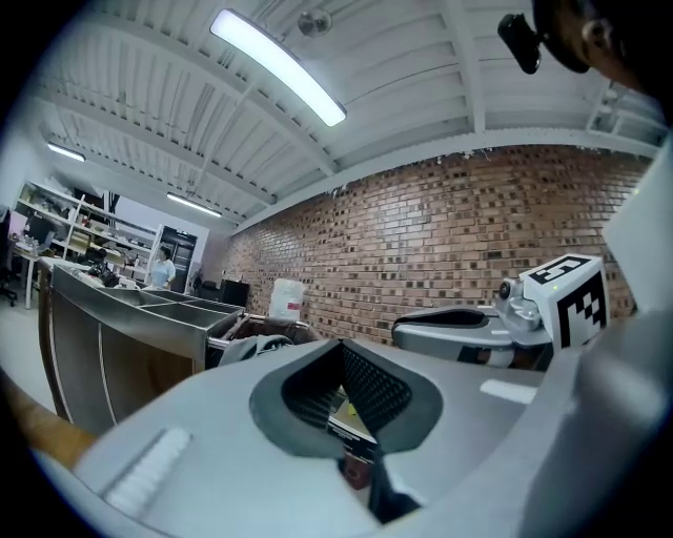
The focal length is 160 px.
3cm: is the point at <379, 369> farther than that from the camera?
Yes

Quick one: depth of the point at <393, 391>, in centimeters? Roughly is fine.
About 6cm

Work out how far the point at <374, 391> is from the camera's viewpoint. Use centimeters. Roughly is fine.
About 7cm

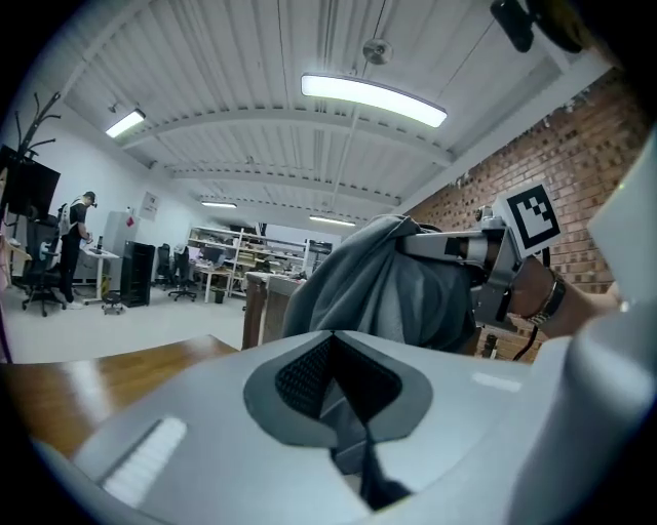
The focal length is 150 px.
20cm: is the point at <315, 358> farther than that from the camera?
No

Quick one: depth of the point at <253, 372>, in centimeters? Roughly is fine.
About 5cm

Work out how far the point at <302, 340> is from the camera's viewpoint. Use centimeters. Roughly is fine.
About 9cm

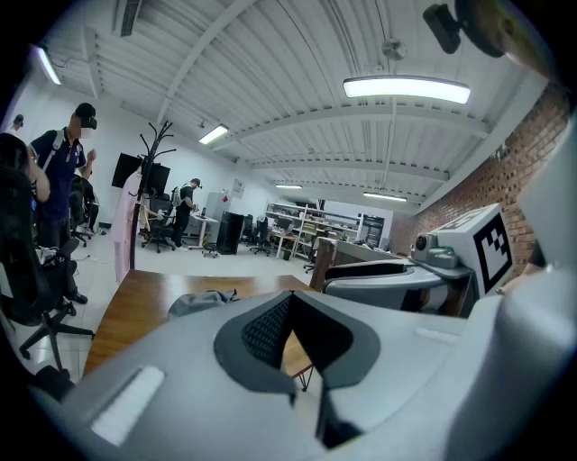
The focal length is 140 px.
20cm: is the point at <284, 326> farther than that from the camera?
No

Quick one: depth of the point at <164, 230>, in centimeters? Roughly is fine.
About 247cm

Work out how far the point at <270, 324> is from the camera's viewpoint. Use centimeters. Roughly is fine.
About 7cm

